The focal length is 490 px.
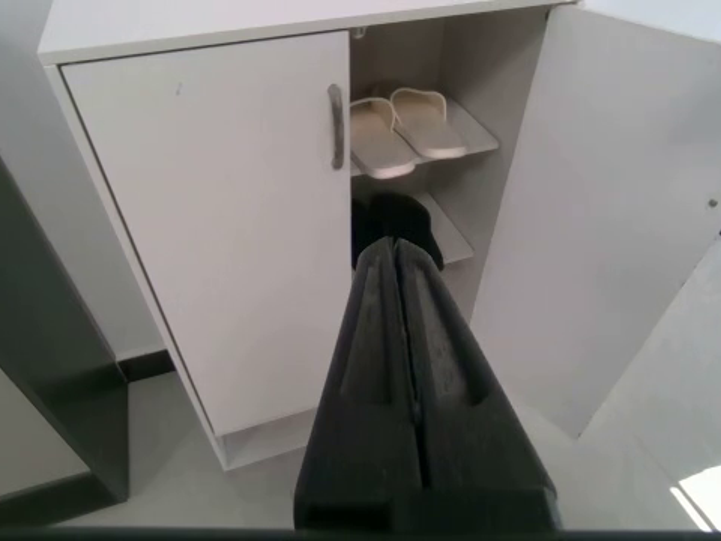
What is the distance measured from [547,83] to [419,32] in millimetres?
253

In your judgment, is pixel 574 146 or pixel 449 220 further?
pixel 449 220

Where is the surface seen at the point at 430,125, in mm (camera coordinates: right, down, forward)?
(104, -215, 732)

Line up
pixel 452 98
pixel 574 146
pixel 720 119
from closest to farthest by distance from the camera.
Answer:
1. pixel 720 119
2. pixel 574 146
3. pixel 452 98

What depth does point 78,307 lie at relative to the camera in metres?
0.928

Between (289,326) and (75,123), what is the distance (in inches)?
15.80

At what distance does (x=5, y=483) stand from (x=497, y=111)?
0.970 metres

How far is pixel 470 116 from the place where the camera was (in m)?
0.788

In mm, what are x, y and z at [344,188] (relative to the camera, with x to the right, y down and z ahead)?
(-20, -102, 612)

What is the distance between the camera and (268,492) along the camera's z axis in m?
0.975

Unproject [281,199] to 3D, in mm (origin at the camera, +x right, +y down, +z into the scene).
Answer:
(-95, -86, 589)

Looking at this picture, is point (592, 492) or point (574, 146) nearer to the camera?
point (574, 146)

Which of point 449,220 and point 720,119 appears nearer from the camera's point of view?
point 720,119

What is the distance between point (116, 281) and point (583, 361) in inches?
34.16

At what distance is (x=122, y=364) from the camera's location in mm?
1088

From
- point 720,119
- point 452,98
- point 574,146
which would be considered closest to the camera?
point 720,119

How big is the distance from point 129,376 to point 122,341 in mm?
110

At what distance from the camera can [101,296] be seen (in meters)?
0.961

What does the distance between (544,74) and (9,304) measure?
2.599 ft

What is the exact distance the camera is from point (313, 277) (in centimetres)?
69.5

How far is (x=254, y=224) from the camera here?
0.600 m

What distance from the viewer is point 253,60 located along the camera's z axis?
472mm

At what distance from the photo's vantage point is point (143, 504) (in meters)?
0.940
